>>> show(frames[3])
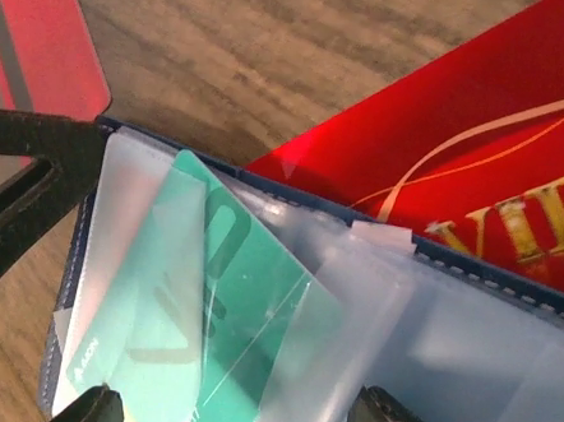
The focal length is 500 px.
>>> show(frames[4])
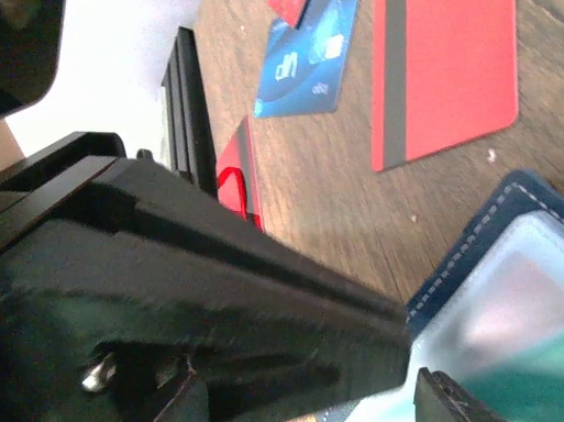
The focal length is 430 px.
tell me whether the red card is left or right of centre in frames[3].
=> right
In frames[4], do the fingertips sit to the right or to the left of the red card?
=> left
